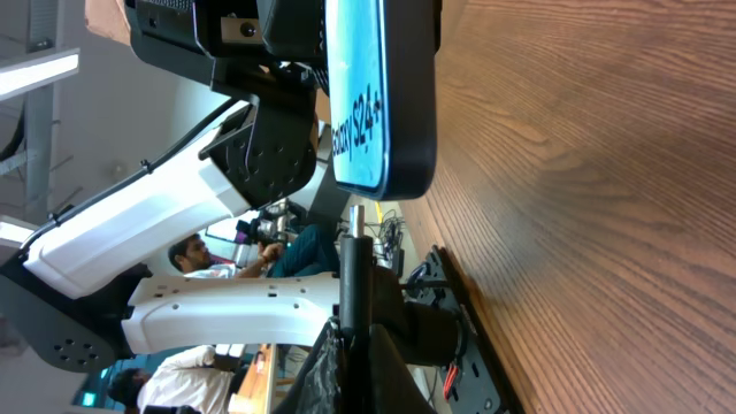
- which farther the surface at (x=165, y=133) or the surface at (x=112, y=269): The surface at (x=165, y=133).
- estimated 3D distance, the surface at (x=714, y=20) to the surface at (x=600, y=245): 19.1 cm.
- the surface at (x=600, y=245) observed depth: 31.7 cm.
